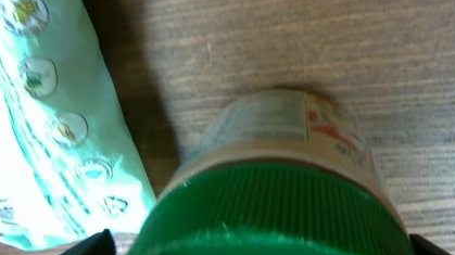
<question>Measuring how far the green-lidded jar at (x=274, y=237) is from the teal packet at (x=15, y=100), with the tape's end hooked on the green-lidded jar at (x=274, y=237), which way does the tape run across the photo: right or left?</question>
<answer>Left.</answer>
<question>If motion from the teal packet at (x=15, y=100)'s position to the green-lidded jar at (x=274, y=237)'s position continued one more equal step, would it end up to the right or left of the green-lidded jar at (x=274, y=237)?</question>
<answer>Right.</answer>
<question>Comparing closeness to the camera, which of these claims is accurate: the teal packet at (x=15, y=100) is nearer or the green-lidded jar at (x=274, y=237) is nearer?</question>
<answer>The green-lidded jar is nearer.</answer>
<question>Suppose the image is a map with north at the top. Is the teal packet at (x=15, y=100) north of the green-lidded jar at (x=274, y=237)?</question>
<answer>Yes.</answer>
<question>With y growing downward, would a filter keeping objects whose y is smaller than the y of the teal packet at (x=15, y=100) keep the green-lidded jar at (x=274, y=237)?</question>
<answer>No.</answer>
